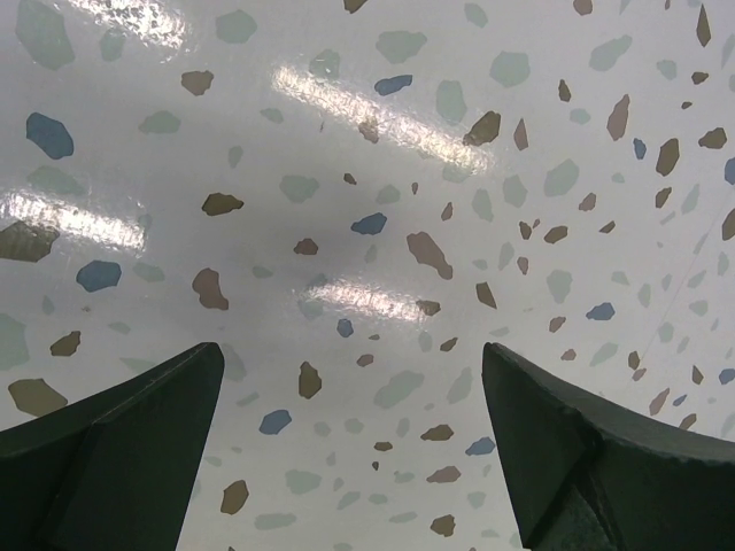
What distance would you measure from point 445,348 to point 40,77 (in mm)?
196

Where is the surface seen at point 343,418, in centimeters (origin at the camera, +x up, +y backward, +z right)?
(-6.9, -22.3, -1.5)

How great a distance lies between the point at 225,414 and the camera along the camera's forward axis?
8.02 inches

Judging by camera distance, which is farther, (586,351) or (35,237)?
(586,351)

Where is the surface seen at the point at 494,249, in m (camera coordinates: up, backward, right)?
(0.014, -0.218, 0.058)

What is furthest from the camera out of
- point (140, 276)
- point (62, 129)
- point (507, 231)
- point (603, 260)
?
point (603, 260)

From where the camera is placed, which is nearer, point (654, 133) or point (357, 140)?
point (357, 140)

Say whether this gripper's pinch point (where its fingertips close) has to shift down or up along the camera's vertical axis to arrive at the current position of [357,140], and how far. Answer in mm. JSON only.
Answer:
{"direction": "up", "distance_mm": 81}

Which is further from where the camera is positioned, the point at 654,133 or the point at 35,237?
the point at 654,133

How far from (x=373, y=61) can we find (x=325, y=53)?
0.063 feet

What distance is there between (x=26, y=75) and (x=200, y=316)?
10.1 centimetres

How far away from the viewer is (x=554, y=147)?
8.28 inches

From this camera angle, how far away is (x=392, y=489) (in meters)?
0.247

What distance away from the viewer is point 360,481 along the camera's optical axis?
0.239 meters

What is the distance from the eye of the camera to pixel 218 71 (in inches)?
6.33

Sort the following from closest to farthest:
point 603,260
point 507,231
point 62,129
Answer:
point 62,129 < point 507,231 < point 603,260

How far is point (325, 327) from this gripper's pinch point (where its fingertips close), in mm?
58

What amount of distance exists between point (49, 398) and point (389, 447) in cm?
15.7

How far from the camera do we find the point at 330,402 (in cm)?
21.8

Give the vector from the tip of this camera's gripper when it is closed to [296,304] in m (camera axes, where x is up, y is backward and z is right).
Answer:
(0.013, -0.049, -0.026)

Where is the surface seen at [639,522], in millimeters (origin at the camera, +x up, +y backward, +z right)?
(-35, -63, 38)

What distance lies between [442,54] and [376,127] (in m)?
0.040

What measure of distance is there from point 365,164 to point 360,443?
0.140m

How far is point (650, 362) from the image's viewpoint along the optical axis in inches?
10.90

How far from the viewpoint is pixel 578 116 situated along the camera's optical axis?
8.22 inches

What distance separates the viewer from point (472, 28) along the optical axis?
182 millimetres

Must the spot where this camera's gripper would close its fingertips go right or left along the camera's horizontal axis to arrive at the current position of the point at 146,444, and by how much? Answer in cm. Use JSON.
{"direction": "left", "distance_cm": 4.2}
